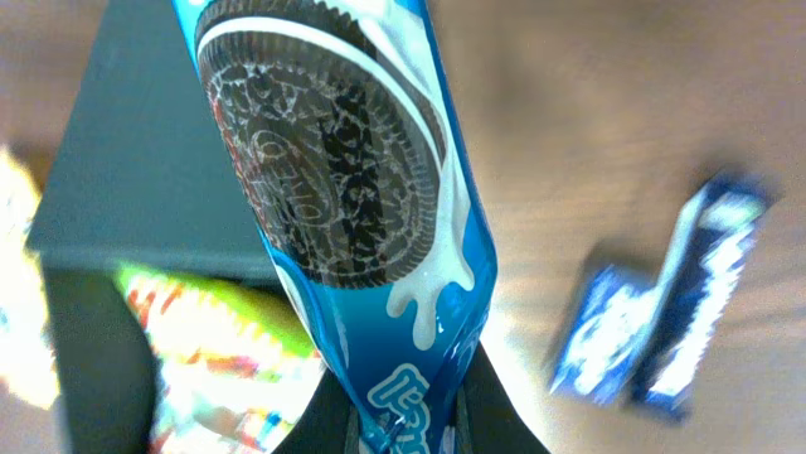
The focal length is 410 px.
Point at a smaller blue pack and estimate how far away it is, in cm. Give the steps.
Location: (611, 327)
Endpoints: (584, 399), (632, 271)
Size in the image = √((632 - 584)² + (399 - 271)²) = 137 px
Actual size ≈ 8.2 cm
Depth = focal length · actual size / size in the image = 410 · 8.2 / 137 = 24.5 cm
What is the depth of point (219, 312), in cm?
23.8
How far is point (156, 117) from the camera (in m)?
0.227
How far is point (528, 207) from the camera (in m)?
0.250
